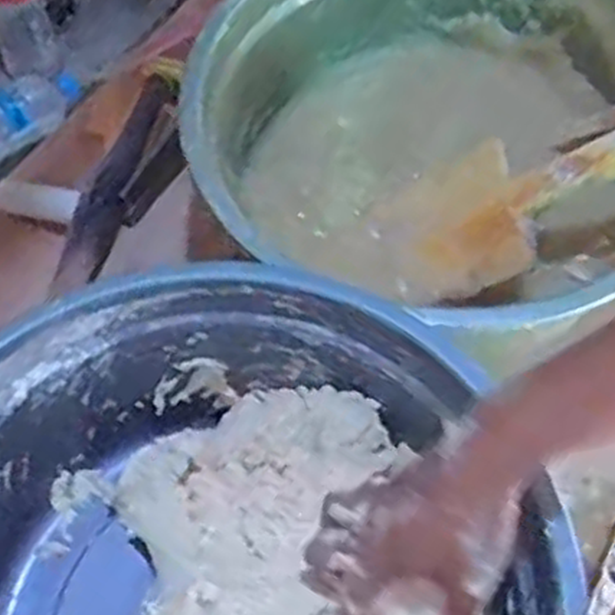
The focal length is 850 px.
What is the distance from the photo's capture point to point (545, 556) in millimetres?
495

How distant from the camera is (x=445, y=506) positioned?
16.44 inches

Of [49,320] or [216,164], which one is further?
[216,164]

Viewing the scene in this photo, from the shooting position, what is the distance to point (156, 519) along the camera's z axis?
617mm

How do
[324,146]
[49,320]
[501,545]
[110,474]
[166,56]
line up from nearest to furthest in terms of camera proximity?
[501,545], [49,320], [110,474], [324,146], [166,56]

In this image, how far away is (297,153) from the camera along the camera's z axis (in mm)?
786

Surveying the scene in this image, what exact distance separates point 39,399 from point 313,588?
231 millimetres

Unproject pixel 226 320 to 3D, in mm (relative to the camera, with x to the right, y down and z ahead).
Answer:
(-57, 9, 601)

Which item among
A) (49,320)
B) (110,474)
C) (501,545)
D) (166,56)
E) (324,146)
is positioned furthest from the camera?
(166,56)

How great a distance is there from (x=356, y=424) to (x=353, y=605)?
166mm

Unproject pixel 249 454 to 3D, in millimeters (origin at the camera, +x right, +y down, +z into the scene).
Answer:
(-41, 105, 609)

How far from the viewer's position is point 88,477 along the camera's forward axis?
670 mm

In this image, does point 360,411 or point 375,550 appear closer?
point 375,550

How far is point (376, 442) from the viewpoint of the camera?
615mm

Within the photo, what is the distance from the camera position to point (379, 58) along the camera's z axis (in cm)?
83.3

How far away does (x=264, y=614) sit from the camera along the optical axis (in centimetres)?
50.1

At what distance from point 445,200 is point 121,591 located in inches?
16.13

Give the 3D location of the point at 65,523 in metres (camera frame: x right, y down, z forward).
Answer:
(-0.187, 0.167, 0.656)

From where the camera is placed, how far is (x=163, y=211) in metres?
0.81

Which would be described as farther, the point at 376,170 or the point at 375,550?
the point at 376,170

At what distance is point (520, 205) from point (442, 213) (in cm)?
7.4

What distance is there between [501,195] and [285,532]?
0.32m

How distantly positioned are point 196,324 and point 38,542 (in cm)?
21.3
